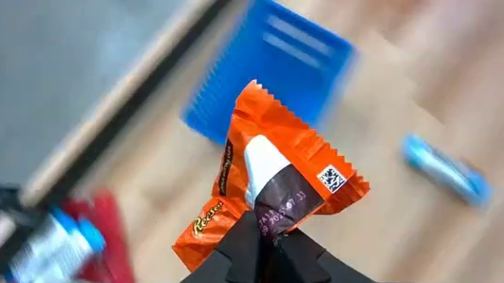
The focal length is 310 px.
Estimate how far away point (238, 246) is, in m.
0.076
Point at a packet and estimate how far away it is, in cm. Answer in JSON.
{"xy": [286, 179], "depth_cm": 9.3}
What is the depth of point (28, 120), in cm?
121.5
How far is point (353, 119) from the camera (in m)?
0.352
